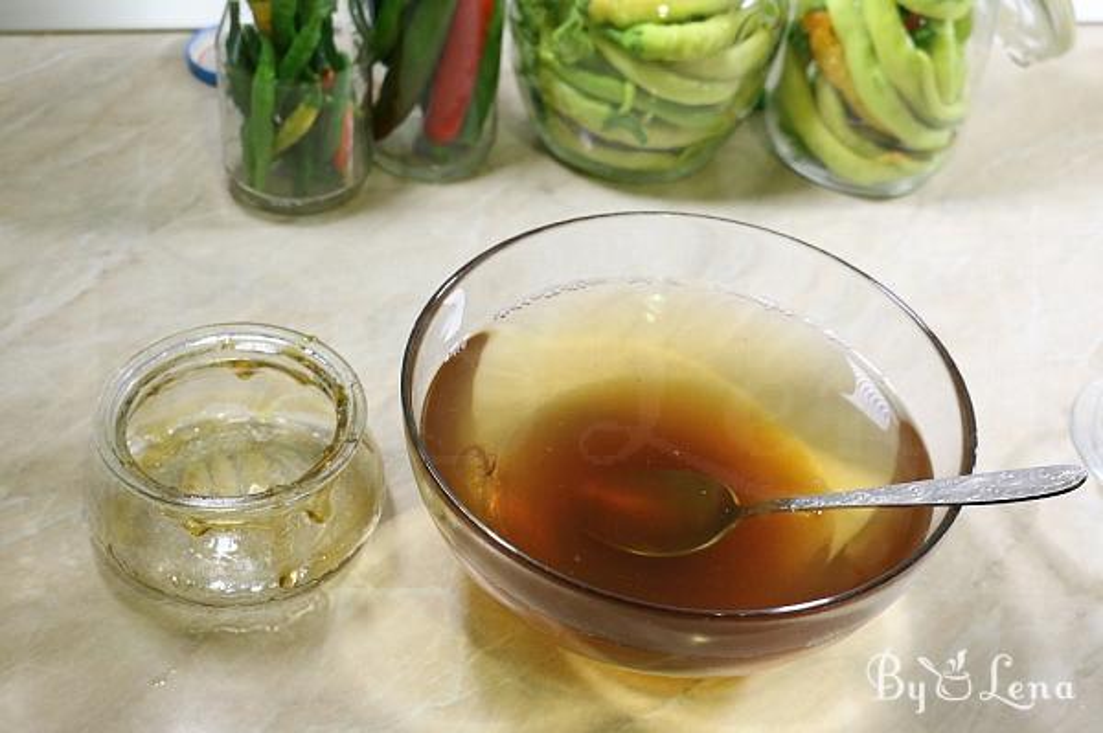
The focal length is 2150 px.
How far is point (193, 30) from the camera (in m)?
1.075
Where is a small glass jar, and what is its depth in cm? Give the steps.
Position in the image: (232, 467)
Endpoints: (92, 526), (364, 408)
Apparent span = √((364 - 92)² + (526 - 408)²) = 296 px
Physical span ≈ 11.0 cm
Depth = focal length · physical span / apparent span = 2150 · 11.0 / 296 = 79.9 cm
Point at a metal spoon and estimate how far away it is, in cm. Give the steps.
Position in the image: (717, 506)
Endpoints: (585, 517), (1085, 476)
Apparent span = √((1085 - 585)² + (517 - 476)²) = 502 px
Physical span ≈ 18.0 cm
Depth = focal length · physical span / apparent span = 2150 · 18.0 / 502 = 77.1 cm
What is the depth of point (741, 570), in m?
0.754
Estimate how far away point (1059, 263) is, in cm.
97.6
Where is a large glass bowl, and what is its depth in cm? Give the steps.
Position in the image: (739, 274)
Endpoints: (409, 428), (971, 417)
Apparent span = √((971 - 409)² + (428 - 417)²) = 562 px
Physical span ≈ 21.0 cm
Depth = focal length · physical span / apparent span = 2150 · 21.0 / 562 = 80.3 cm
